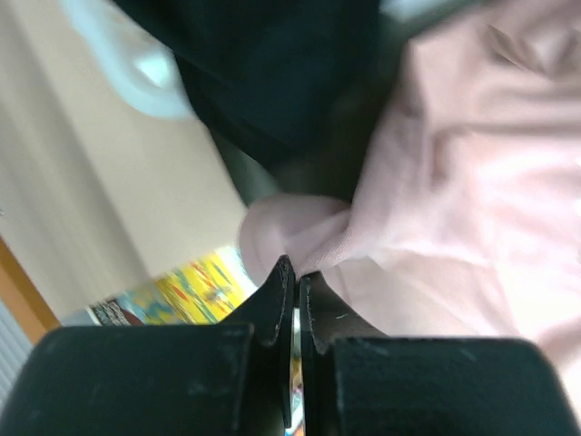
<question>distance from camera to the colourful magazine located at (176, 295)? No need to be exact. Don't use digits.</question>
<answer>Thirty centimetres.</answer>
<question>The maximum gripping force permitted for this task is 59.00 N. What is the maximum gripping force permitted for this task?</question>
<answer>The maximum permitted gripping force is 59.00 N.</answer>
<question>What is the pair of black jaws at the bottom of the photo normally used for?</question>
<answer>Gripping and holding objects</answer>
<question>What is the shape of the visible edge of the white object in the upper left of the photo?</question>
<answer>Its visible edge is curved and rounded.</answer>
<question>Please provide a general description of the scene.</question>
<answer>A black two-jawed gripper is positioned in front of bunched, pale pink fabric, with a dark item behind it. A printed item, largely yellow, lies on a light beige surface to the left, and part of a white object is visible above. Much of the view is blurred.</answer>
